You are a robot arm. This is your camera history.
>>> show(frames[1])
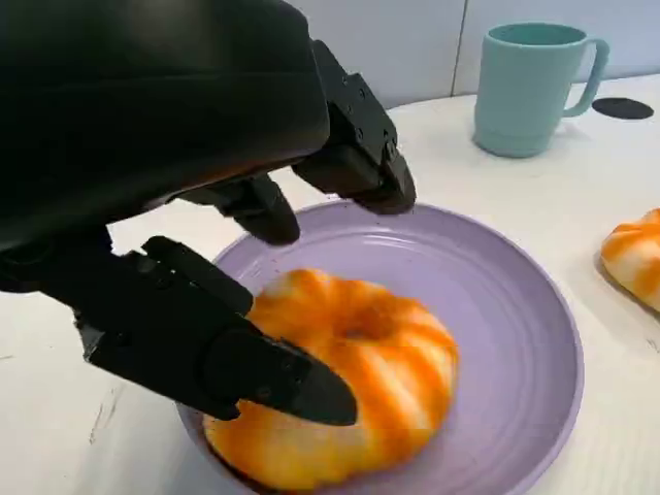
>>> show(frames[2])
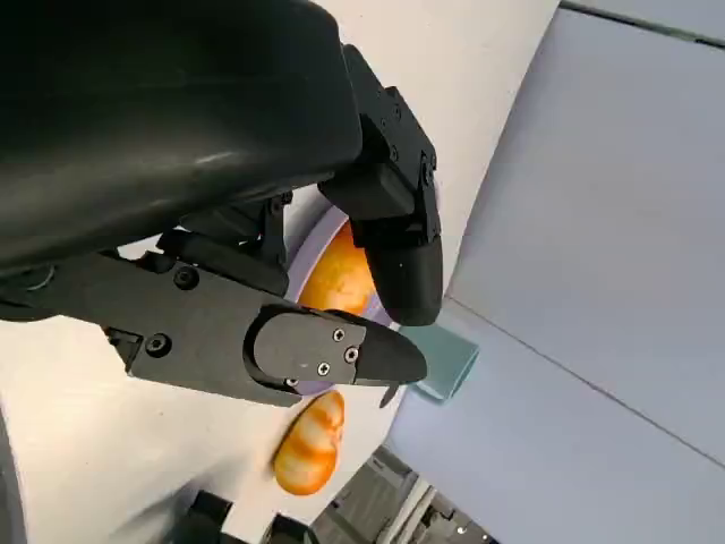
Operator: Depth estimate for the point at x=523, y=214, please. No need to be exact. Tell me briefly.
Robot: The depth of the point at x=523, y=214 is 533 millimetres.
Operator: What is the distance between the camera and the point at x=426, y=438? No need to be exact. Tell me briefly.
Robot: The point at x=426, y=438 sits 759 millimetres from the camera.
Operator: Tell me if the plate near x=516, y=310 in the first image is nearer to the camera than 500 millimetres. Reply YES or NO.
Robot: YES
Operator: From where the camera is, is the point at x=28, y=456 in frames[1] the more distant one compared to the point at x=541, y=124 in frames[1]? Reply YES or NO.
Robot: NO
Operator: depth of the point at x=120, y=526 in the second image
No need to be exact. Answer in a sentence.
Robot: Judging by eye, the point at x=120, y=526 in the second image is 291 millimetres from the camera.
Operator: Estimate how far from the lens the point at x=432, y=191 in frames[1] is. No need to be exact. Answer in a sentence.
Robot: From the lens, the point at x=432, y=191 in frames[1] is about 311 millimetres away.
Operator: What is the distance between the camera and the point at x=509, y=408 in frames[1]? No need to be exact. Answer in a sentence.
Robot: The distance from the camera to the point at x=509, y=408 in frames[1] is 178 millimetres.
